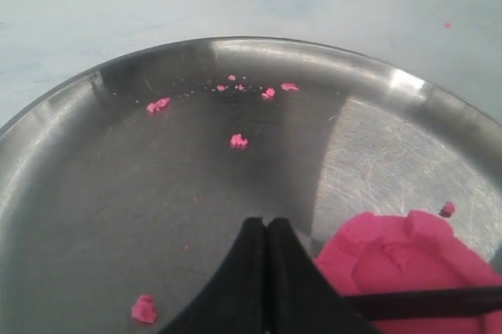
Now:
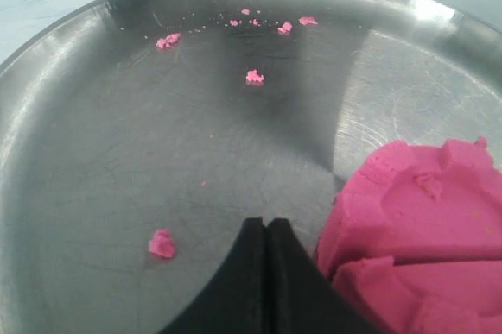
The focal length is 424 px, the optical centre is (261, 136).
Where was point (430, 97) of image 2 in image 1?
[402, 162]
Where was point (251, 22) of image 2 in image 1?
[237, 87]
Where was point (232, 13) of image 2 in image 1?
[220, 79]
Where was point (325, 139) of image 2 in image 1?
[303, 202]
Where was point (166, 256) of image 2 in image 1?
[148, 322]
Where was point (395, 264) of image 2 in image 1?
out of view
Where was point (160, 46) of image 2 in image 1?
[150, 110]
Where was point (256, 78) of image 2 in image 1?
[240, 142]
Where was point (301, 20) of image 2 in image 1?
[284, 86]
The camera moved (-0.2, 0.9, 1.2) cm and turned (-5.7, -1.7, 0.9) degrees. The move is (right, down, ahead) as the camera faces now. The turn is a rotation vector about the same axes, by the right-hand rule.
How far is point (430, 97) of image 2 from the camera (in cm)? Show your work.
Match in image 1: (402, 162)
Lens distortion: small
Without the rotation = (402, 162) rotated by (5.7, 1.7, -0.9) degrees = (416, 117)
Parallax in y = 117 - 97 = 20 px
Pixels from centre = 117 - 136 = -19 px
Depth = (focal length × move down - pixels from centre × move ahead) / parallax = (424 × 0.9 - (-19) × 1.2) / 20 = (381.6 - (-22.8)) / 20 = 404.4 / 20 = 20.2 cm
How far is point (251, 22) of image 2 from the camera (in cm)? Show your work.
Match in image 1: (237, 87)
Lens distortion: small
Without the rotation = (237, 87) rotated by (5.7, 1.7, -0.9) degrees = (248, 44)
Parallax in y = 44 - 22 = 22 px
Pixels from centre = 44 - 136 = -92 px
Depth = (focal length × move down - pixels from centre × move ahead) / parallax = (424 × 0.9 - (-92) × 1.2) / 22 = (381.6 - (-110.4)) / 22 = 492 / 22 = 22.4 cm
